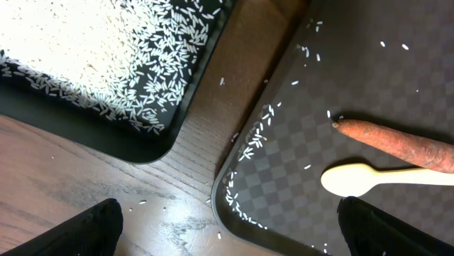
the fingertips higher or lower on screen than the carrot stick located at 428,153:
lower
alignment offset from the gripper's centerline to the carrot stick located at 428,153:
right by 18.3 cm, then down by 4.0 cm
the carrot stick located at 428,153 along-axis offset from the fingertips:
10.8 cm
